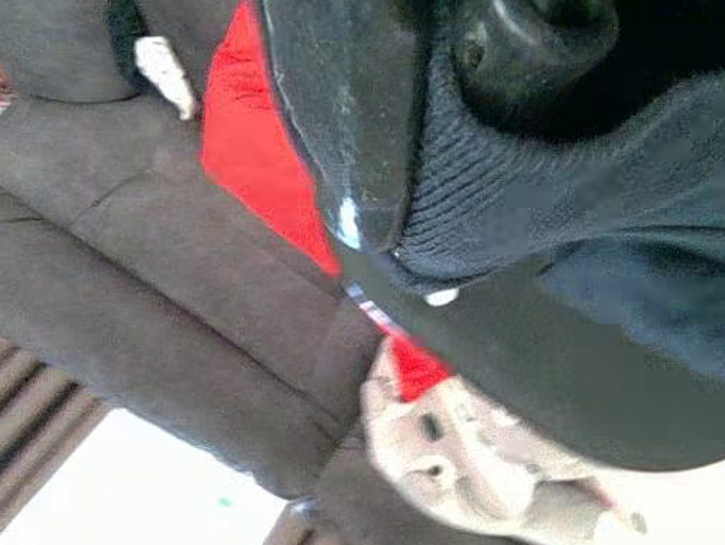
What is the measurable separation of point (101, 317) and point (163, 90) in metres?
0.409

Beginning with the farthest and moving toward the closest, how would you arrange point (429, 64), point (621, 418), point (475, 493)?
point (475, 493) > point (621, 418) > point (429, 64)

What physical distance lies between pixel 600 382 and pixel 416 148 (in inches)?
16.15

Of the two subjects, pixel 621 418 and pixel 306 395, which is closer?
pixel 621 418

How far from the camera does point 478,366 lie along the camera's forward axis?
0.445 metres

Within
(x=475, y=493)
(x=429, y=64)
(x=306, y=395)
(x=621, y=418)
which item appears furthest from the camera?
(x=306, y=395)

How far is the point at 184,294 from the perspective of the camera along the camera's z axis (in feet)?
3.400

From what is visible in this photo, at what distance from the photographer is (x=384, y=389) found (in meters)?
0.949

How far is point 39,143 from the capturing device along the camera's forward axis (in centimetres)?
105.2

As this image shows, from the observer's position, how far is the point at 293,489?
0.982m

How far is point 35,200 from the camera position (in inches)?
41.40

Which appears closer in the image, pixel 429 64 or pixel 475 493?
pixel 429 64

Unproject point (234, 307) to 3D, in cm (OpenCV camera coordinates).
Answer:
(-22.3, 6.0, 103.2)

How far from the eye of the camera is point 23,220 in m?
1.042

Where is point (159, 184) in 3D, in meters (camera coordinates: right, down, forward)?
(-0.366, -0.160, 1.074)

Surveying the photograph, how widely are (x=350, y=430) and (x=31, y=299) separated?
580 mm

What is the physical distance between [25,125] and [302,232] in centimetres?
56.7

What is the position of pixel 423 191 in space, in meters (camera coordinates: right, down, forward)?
(0.007, -0.010, 0.069)

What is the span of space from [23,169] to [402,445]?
80.5cm

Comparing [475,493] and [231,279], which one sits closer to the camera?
[475,493]

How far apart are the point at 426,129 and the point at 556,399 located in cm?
41.0

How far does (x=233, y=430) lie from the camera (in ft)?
3.219

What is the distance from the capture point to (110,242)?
104.6cm
